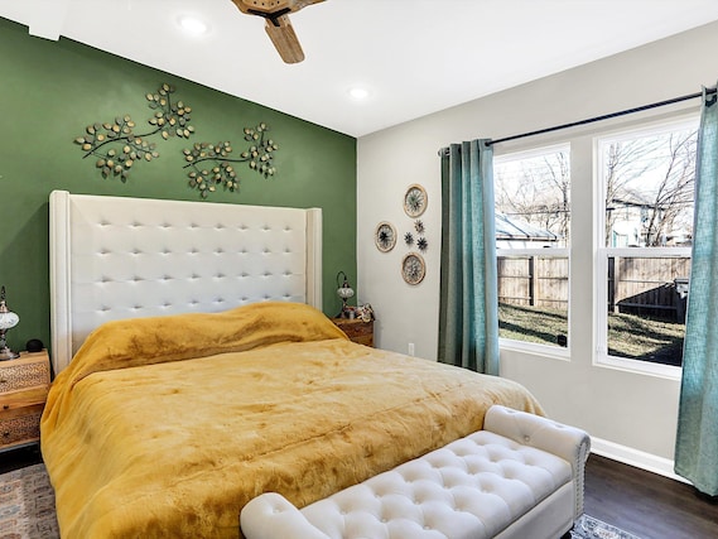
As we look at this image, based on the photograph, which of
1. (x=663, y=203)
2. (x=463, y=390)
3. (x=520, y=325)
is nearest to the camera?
(x=463, y=390)

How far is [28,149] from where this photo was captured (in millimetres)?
2848

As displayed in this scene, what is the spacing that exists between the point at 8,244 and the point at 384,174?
3056mm

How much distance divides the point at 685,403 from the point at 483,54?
2.43 meters

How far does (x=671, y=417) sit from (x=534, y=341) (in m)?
1.02

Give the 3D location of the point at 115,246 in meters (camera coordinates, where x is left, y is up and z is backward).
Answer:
(1.74, 0.16, -3.05)

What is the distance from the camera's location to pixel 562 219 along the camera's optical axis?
318 centimetres

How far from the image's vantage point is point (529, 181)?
3392 mm

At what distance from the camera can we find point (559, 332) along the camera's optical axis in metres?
3.21

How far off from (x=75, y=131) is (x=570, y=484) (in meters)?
3.66

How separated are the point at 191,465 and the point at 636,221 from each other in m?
2.93

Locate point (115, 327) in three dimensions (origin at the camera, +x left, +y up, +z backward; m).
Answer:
(1.57, -0.37, -2.76)

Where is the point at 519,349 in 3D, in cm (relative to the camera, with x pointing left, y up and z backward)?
(-127, -63, -335)

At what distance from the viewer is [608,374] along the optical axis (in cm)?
280

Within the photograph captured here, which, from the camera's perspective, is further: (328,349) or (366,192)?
(366,192)

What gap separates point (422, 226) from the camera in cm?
391

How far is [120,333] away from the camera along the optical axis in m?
2.72

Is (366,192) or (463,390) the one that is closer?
(463,390)

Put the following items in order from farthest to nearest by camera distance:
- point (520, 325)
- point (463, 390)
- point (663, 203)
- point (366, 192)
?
point (366, 192) → point (520, 325) → point (663, 203) → point (463, 390)

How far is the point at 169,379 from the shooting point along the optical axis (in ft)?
7.89

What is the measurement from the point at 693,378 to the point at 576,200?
130 cm

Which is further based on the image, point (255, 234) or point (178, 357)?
point (255, 234)

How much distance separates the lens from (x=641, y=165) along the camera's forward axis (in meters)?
2.79
